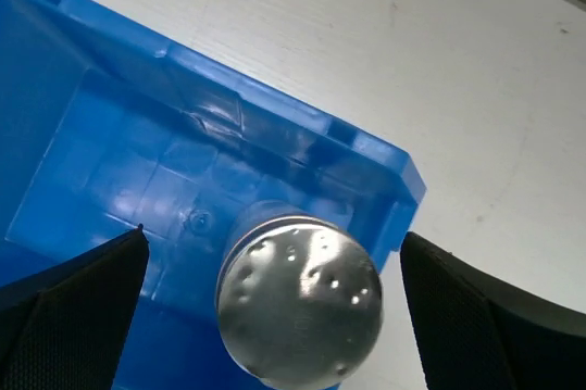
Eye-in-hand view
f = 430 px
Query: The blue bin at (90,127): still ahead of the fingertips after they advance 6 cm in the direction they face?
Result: yes
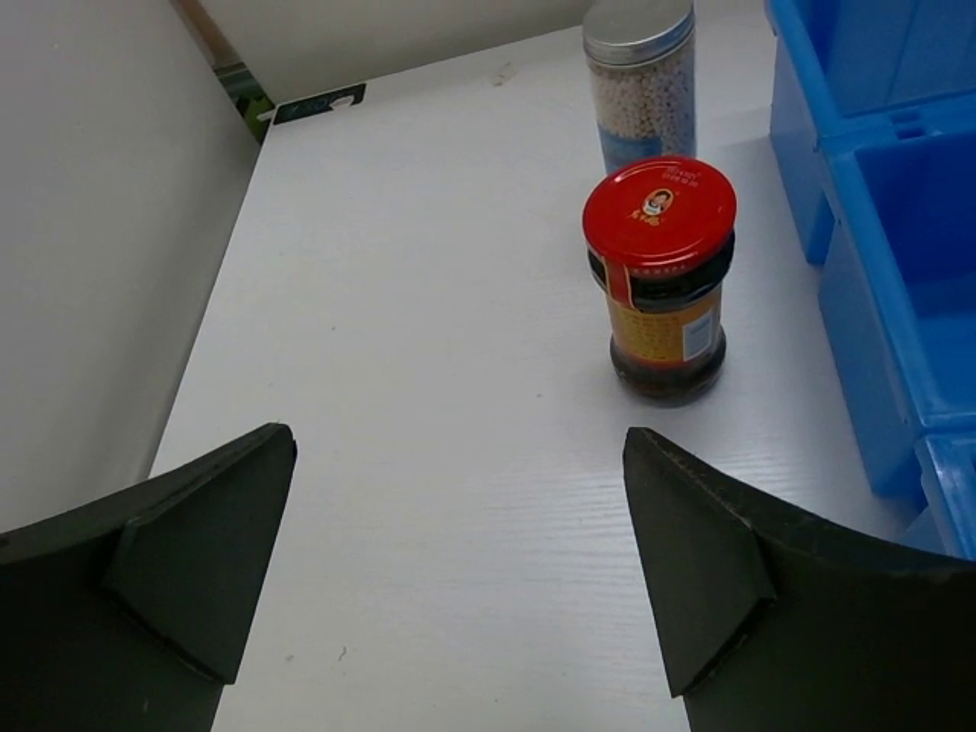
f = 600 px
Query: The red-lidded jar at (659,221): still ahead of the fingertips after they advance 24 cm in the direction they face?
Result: no
